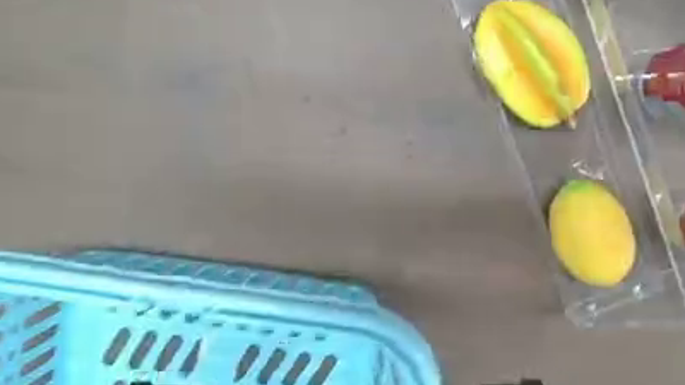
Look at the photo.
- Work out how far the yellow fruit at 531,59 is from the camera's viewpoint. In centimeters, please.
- Approx. 47.0 cm
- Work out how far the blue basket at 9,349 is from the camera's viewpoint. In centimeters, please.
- Approx. 47.1 cm
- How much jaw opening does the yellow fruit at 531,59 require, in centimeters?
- Approx. 7.0 cm
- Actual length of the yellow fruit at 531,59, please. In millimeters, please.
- Approx. 100 mm
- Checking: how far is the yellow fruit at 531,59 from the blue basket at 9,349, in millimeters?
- Approx. 427 mm
